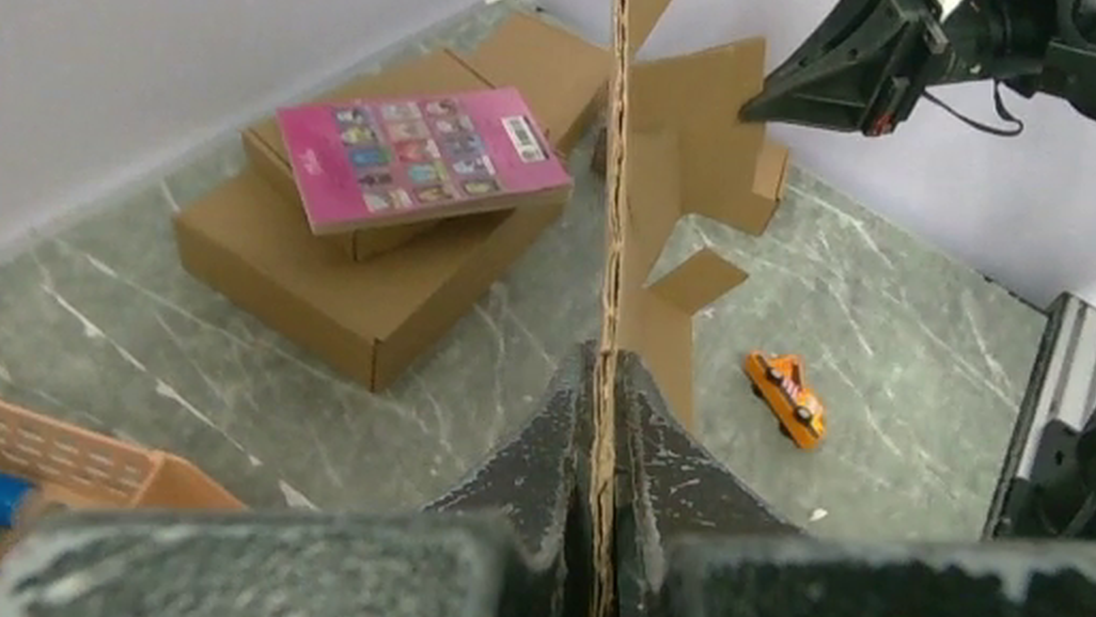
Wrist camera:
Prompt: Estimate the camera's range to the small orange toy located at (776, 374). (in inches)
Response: Roughly 26.9 inches from the viewpoint.

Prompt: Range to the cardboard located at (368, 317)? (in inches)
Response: That's 22.7 inches.

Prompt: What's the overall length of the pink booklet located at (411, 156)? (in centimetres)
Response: It's about 19.3 centimetres long.

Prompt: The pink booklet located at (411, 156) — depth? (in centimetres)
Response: Close to 63.1 centimetres.

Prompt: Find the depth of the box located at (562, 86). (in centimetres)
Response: Looks like 84.8 centimetres.

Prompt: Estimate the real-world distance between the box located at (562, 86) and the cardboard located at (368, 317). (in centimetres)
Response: 36.6 centimetres

